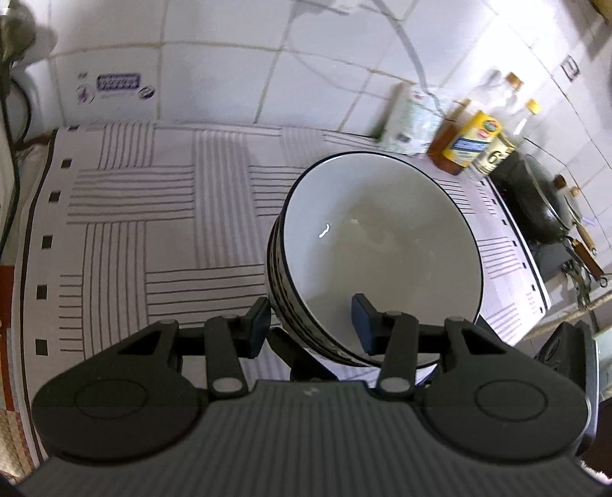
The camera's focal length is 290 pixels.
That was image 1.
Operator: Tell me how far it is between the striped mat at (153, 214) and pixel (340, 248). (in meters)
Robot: approximately 0.215 m
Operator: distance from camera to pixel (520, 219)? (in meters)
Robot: approximately 0.615 m
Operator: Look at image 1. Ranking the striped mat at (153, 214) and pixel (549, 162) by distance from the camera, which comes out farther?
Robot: pixel (549, 162)
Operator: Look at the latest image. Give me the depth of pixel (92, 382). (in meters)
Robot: approximately 0.051 m
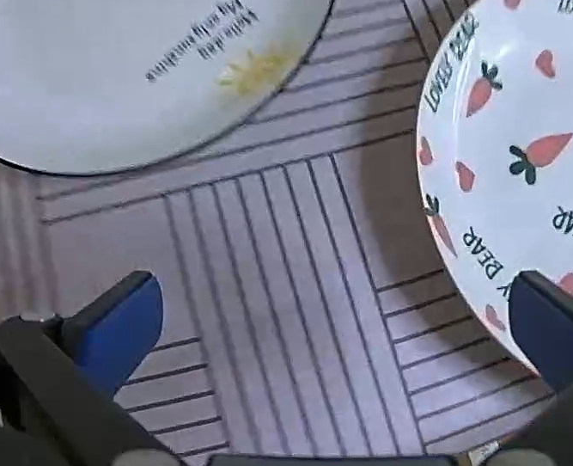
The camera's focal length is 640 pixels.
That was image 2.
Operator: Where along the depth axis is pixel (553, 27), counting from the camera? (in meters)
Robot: approximately 0.268 m
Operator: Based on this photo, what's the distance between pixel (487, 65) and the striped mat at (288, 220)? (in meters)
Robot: approximately 0.108 m
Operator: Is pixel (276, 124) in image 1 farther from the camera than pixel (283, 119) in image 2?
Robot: yep
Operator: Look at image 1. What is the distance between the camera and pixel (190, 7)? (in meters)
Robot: approximately 0.226 m
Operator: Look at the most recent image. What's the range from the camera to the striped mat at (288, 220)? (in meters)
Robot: approximately 0.273 m
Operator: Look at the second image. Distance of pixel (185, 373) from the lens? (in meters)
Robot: approximately 0.258 m
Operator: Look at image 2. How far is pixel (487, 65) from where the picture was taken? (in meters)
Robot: approximately 0.264 m
